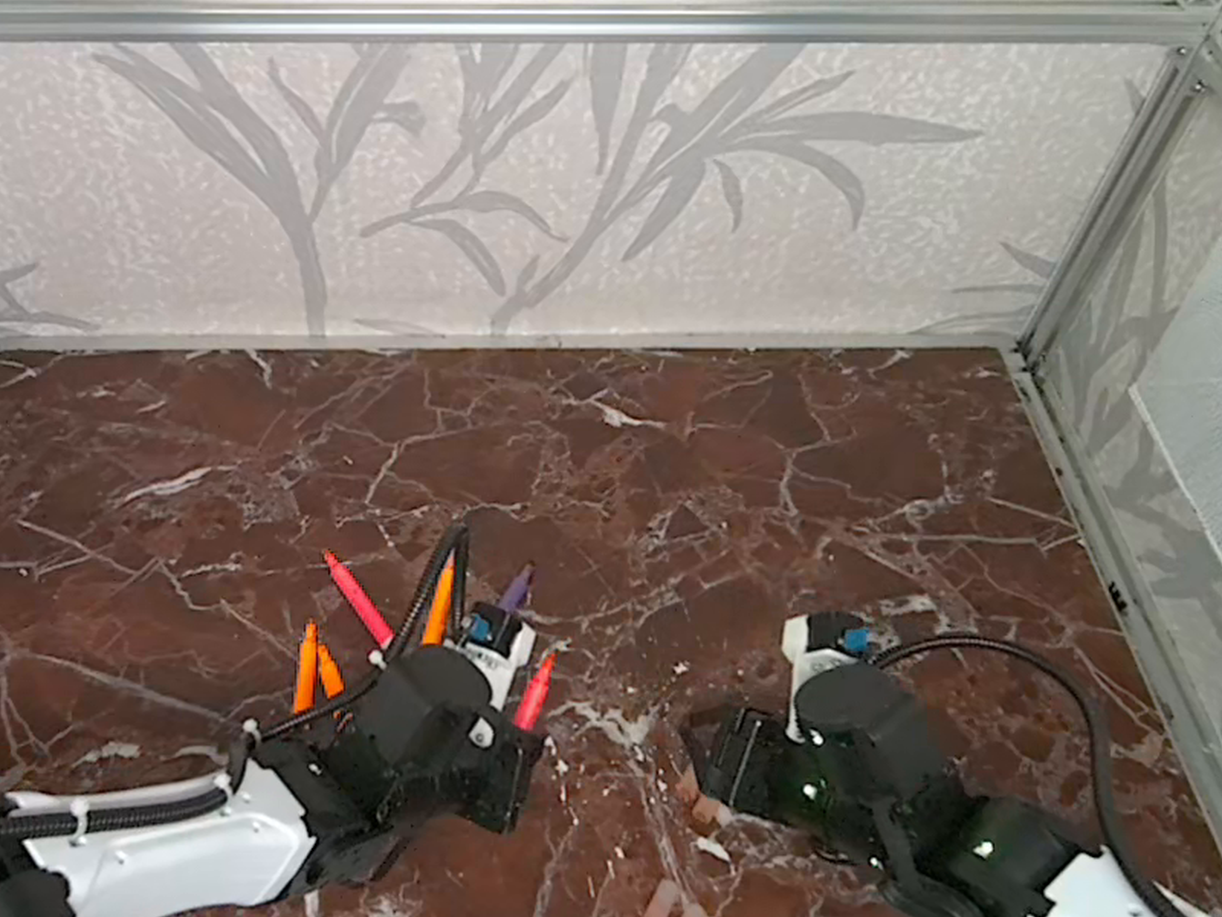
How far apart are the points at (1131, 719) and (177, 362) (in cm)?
97.6
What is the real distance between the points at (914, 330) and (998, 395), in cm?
12.4
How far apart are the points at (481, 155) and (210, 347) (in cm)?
37.3
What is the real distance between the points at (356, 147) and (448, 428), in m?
0.30
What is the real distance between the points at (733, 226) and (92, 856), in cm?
91.3
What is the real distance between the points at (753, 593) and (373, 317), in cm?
51.1
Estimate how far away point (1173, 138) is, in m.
1.04
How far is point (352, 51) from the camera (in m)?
1.02
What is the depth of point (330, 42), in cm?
101.5
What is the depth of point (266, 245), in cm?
118.5
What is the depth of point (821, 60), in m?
1.03
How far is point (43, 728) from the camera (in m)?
0.95
